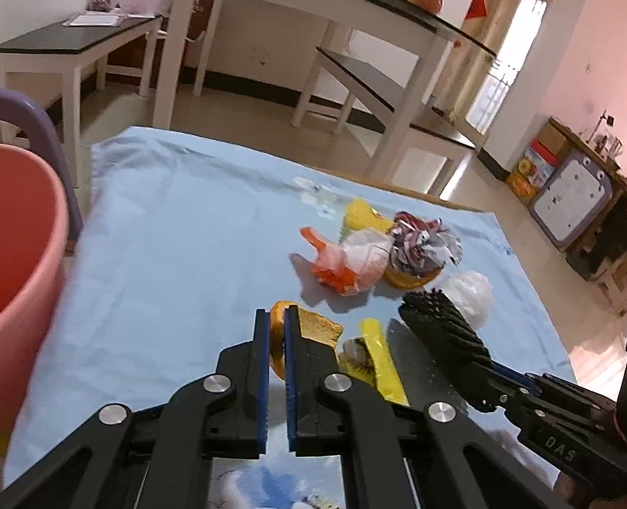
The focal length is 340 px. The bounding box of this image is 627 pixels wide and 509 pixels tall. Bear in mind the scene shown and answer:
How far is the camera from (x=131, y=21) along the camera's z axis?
2.964ft

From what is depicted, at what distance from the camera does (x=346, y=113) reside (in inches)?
67.57

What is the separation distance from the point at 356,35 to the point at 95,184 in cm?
186.1

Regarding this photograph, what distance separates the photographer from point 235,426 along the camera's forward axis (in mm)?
70

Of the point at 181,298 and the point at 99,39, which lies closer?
the point at 181,298

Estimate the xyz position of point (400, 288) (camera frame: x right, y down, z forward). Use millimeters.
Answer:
(83, 33, 310)

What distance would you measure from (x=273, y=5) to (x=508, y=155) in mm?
2222

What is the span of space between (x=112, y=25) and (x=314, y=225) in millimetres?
1107

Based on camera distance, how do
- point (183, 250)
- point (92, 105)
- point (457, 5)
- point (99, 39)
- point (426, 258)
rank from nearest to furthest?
point (183, 250) → point (426, 258) → point (99, 39) → point (92, 105) → point (457, 5)

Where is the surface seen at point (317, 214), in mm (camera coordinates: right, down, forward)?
(5, -40, 341)

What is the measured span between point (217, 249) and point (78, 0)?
143.8 cm

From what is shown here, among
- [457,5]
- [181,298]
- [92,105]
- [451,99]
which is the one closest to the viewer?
[181,298]

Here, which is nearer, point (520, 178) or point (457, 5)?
point (457, 5)

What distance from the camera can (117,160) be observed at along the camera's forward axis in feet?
0.91

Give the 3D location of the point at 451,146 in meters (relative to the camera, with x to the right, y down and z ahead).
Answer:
(0.454, -0.337, 0.983)

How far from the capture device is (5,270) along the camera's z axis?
0.25 meters

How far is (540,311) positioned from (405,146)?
0.69 meters

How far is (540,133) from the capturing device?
2217 mm

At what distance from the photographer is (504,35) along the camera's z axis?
2.51 meters

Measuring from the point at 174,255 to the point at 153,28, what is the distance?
1.49 meters

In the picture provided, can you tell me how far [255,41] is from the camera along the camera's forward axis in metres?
1.58

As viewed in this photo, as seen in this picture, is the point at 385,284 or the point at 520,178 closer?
the point at 385,284

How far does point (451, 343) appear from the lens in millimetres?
209
